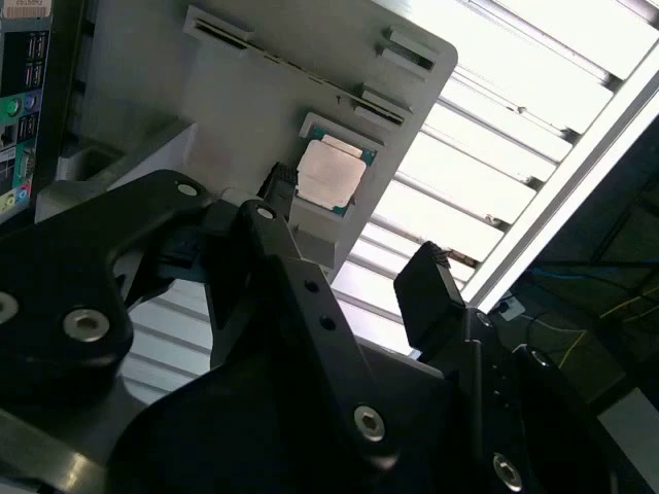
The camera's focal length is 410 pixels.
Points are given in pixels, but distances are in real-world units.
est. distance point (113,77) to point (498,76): 10.1 in
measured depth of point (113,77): 10.6 in
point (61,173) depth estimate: 10.3 in
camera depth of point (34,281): 2.5 in
